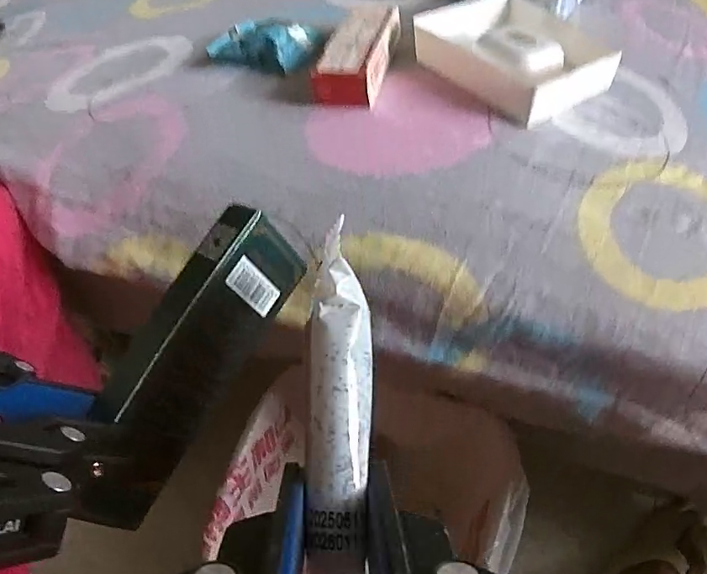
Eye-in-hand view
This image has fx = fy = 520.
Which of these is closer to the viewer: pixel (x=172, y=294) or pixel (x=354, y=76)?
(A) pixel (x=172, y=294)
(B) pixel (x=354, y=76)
A
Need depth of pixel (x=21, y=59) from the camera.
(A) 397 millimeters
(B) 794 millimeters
A
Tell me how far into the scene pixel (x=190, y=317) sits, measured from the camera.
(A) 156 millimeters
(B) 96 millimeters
A
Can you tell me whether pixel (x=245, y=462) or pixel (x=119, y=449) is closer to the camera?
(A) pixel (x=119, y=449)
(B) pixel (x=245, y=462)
A
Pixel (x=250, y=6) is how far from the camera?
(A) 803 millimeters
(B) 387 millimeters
B
